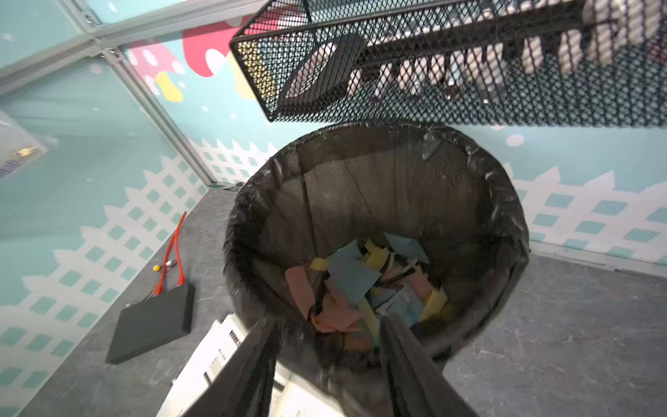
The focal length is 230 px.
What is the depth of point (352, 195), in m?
0.39
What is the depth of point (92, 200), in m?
0.55
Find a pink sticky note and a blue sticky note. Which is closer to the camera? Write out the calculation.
Pink sticky note: pixel (295, 274), depth: about 35.0 cm
Blue sticky note: pixel (406, 246), depth: about 41.4 cm
Depths: 35.0 < 41.4
Closer: pink sticky note
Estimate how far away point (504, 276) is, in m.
0.16
